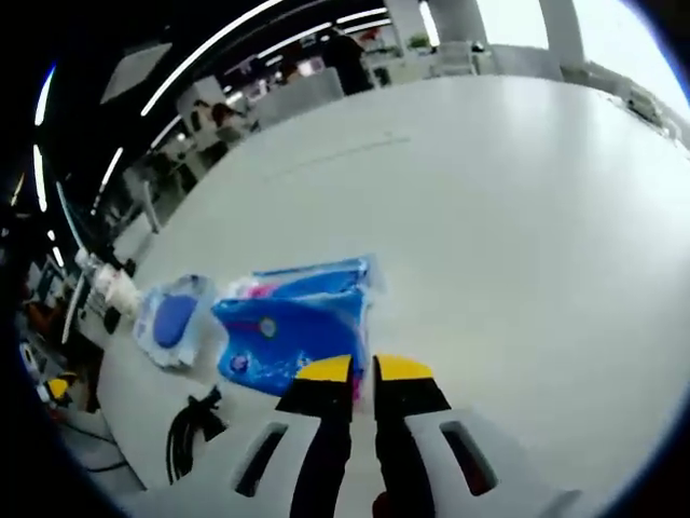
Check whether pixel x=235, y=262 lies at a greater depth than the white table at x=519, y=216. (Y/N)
Y
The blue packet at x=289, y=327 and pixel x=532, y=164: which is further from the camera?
Pixel x=532, y=164
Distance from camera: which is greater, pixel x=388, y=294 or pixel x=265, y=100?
Pixel x=265, y=100
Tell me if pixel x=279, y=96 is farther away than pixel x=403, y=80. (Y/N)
N
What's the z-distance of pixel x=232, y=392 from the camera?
140 millimeters
